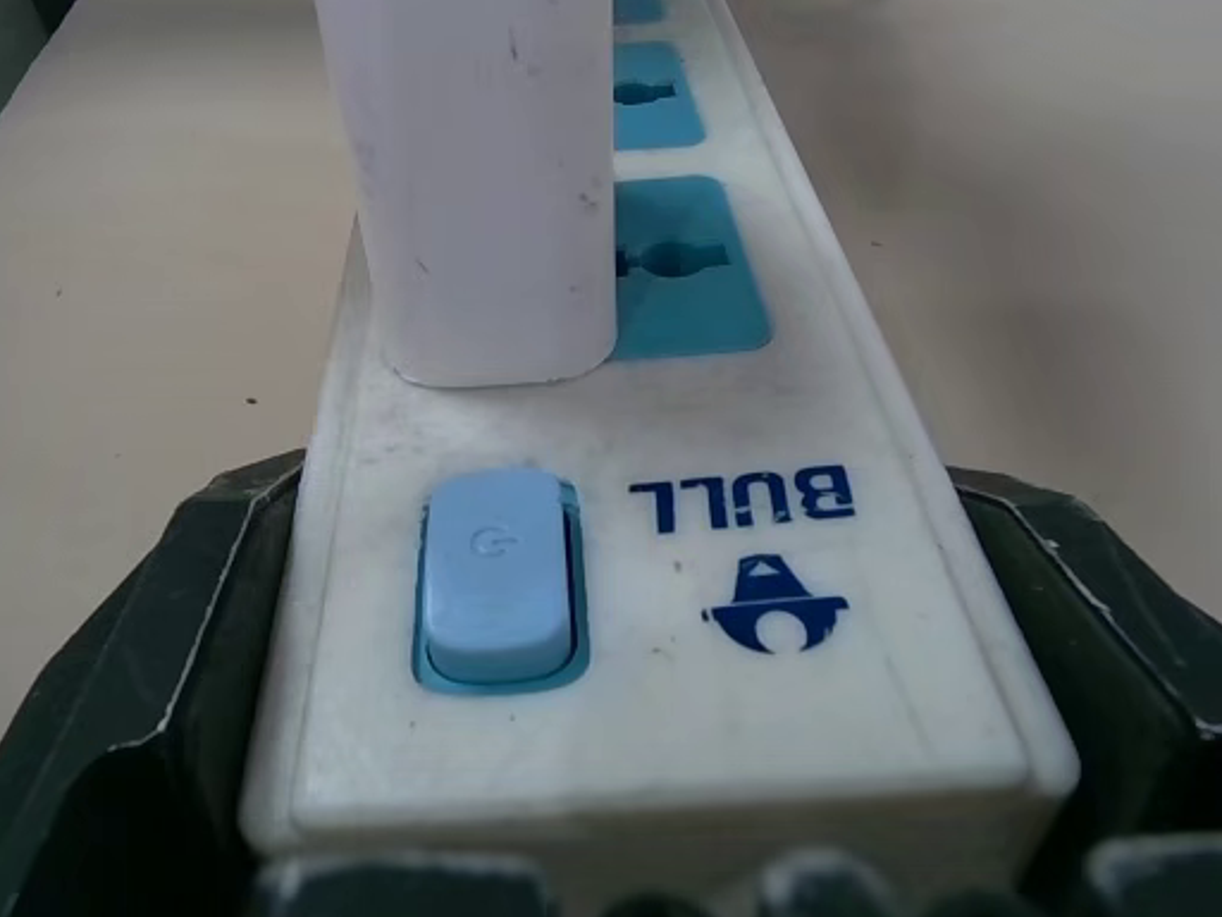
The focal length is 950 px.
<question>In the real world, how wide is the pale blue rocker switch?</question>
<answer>0.010 m</answer>
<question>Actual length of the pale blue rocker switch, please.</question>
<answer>0.016 m</answer>
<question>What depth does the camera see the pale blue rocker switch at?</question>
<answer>0.067 m</answer>
